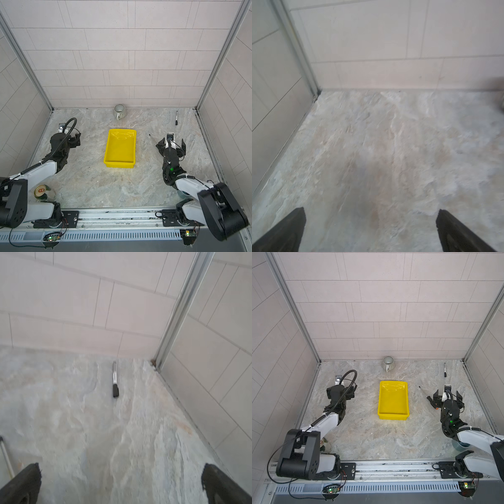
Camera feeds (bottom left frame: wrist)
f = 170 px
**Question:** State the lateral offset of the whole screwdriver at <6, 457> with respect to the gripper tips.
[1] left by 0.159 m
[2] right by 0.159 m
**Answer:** 1

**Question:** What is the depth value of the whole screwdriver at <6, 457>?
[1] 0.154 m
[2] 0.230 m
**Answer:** 2

